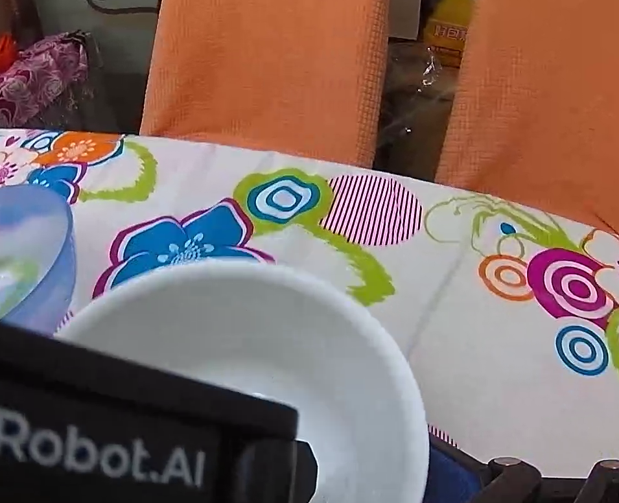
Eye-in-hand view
What distance separates the spot at 439,490 from the camera?
4.1 inches.

Which is nearer to us in this shot, the spot at 387,90 or the spot at 373,393?
The spot at 373,393.

Could you work out the distance between the spot at 439,490 and the spot at 223,49?
27.2 inches.

